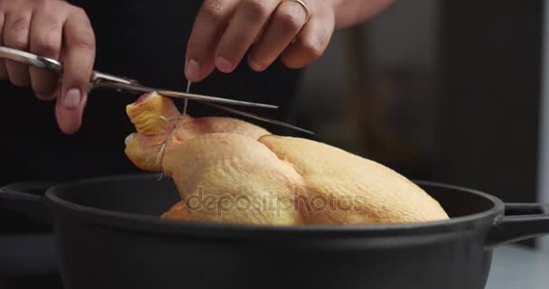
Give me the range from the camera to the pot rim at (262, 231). approximately 24.2 inches
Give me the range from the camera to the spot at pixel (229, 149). approximately 29.3 inches
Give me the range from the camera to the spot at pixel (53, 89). approximately 35.9 inches
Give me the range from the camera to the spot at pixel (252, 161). approximately 28.9 inches
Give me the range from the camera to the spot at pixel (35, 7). approximately 36.2 inches
